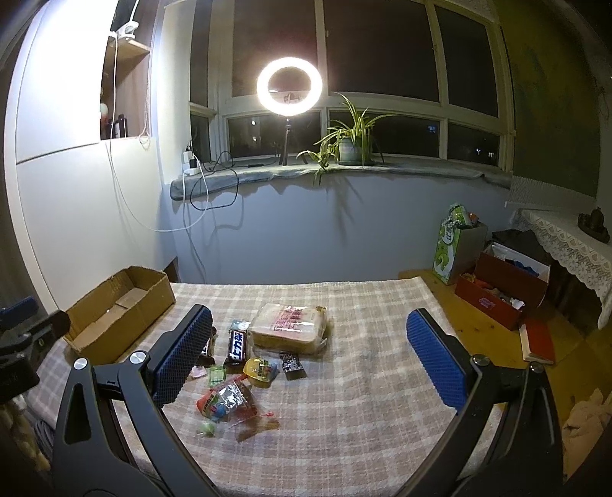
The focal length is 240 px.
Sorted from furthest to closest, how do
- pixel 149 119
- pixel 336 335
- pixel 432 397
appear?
pixel 149 119 > pixel 336 335 > pixel 432 397

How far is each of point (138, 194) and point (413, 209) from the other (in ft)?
3.336

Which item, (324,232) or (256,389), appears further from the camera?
(324,232)

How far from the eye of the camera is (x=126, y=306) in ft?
1.300

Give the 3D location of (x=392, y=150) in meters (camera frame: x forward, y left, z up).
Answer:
(1.481, -0.593, 0.635)

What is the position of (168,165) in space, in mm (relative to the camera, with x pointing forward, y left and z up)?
(825, 577, 317)

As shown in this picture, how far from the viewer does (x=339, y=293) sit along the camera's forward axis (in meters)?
0.455

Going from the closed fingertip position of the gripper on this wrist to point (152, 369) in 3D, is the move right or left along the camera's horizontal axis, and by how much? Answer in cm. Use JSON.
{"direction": "left", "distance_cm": 5.4}

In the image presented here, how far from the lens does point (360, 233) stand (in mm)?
885

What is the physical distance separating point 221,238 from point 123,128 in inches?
25.13

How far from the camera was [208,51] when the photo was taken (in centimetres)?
110.7

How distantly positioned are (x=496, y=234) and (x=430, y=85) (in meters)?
1.194

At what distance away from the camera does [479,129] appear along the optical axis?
134.7cm

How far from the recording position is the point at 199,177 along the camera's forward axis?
0.799m

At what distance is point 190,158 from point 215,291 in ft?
2.454

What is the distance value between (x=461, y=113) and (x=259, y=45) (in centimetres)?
154.2

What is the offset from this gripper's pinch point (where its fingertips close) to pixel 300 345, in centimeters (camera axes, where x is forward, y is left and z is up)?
(18.5, 1.2, -11.2)

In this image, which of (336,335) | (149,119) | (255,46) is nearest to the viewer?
(336,335)

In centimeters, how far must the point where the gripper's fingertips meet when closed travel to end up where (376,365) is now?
23.3

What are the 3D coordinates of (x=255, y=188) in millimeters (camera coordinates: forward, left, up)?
(822, 186, 191)

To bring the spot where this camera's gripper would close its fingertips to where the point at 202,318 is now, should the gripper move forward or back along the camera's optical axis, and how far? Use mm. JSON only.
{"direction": "back", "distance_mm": 31}

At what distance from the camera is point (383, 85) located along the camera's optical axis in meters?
1.286

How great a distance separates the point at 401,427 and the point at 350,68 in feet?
5.704

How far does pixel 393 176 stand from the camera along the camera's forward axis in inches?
31.46

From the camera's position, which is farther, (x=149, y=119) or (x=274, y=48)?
(x=274, y=48)

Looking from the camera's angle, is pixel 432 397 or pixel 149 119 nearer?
pixel 432 397

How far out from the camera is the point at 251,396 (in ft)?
0.772
